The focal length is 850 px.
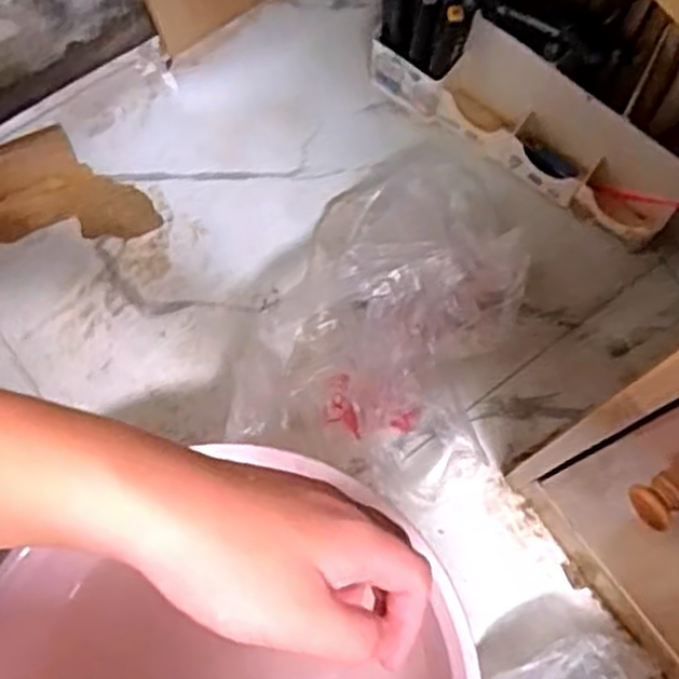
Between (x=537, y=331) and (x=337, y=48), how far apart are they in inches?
13.96

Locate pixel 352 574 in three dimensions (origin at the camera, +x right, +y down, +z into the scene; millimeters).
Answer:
(5, 97, 350)

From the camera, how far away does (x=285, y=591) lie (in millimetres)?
326

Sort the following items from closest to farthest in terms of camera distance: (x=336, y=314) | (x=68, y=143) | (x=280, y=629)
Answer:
(x=280, y=629)
(x=336, y=314)
(x=68, y=143)

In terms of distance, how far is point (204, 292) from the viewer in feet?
2.66

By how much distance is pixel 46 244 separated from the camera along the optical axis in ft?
2.71

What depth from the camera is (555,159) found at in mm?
789

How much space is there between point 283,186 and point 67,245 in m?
0.21

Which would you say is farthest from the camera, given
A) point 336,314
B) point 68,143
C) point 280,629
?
point 68,143

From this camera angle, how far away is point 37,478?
0.32 m

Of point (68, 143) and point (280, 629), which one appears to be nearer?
point (280, 629)

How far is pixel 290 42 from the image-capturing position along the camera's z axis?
862 mm

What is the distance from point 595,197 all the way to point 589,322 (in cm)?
11.7

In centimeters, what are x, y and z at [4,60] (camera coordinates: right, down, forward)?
(-30.2, -25.2, 78.3)

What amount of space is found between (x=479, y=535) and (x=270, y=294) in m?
0.29

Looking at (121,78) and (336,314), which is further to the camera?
(121,78)

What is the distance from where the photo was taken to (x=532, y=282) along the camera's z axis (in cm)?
81.8

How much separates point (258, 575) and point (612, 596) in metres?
0.48

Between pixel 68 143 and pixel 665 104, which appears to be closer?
pixel 665 104

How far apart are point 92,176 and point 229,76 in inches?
6.73

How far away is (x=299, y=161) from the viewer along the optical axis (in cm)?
83.8

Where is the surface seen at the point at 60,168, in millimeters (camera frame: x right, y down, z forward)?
(-258, -159, 803)

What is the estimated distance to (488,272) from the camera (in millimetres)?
729
